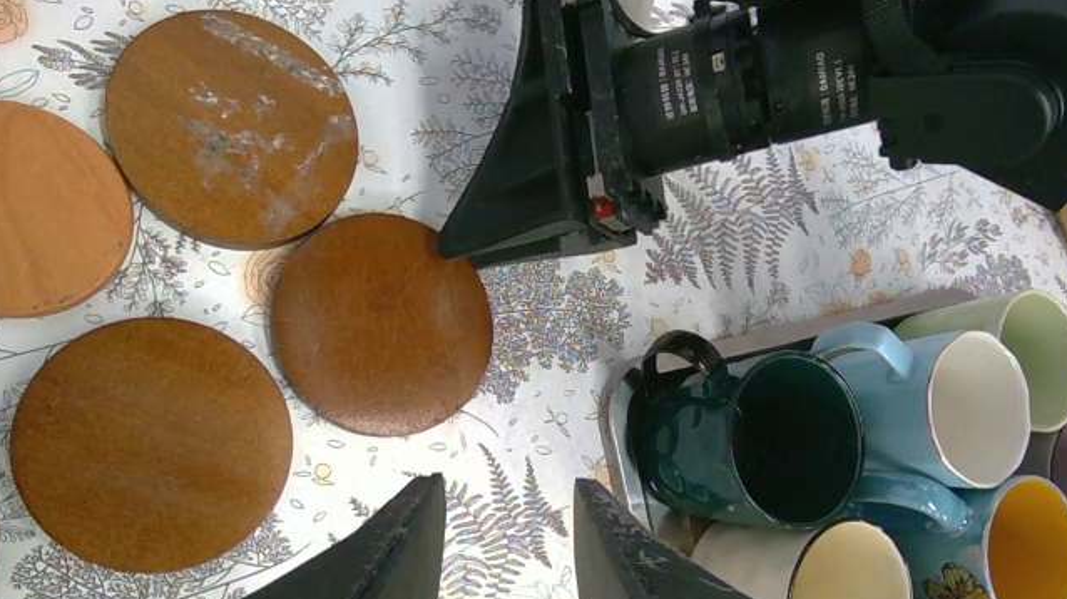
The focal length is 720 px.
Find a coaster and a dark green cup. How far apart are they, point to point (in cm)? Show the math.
Coaster: pixel (380, 313), depth ≈ 34.9 cm
Dark green cup: pixel (785, 412), depth ≈ 40.5 cm
Gap in the image plane ≈ 22.3 cm
Depth gap = 40.5 - 34.9 = 5.6 cm
Distance = √(gap in the image plane² + depth gap²) = √(22.3² + 5.6²) = 23.0 cm
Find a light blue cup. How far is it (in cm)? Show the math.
Location: (937, 383)
Edges: (914, 470), (925, 337)
Apparent span = √((925 - 914)² + (470 - 337)²) = 133 px
Physical span ≈ 6.9 cm
Depth = focal length × physical span / apparent span = 720 × 6.9 / 133 = 37.4 cm
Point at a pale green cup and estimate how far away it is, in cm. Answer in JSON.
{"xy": [1026, 320], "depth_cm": 46.3}
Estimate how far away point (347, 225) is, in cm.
34.6
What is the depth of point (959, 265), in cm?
55.0
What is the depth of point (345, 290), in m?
0.343
